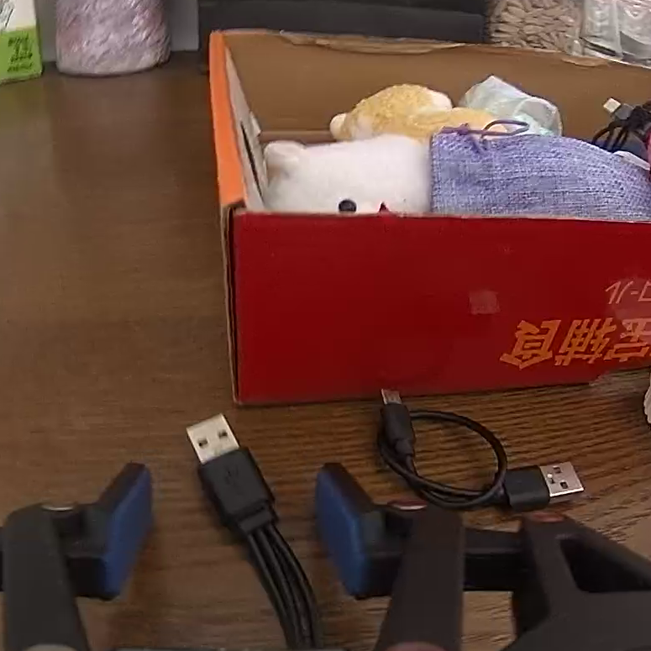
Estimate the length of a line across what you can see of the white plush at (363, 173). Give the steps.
Real span ≈ 6.6 cm
Edge pixels: (267, 175), (429, 173)
Span in the image = √((429 − 267)² + (175 − 173)²) = 162 px
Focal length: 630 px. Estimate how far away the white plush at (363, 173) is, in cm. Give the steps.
Distance from the camera = focal length × real span ÷ span in the image = 630 × 6.6 ÷ 162 = 25.7 cm
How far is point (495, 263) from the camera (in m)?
0.167
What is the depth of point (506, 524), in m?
0.163
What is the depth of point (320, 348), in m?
0.186
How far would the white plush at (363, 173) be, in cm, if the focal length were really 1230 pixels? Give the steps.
Distance from the camera = focal length × real span ÷ span in the image = 1230 × 6.6 ÷ 162 = 50.1 cm
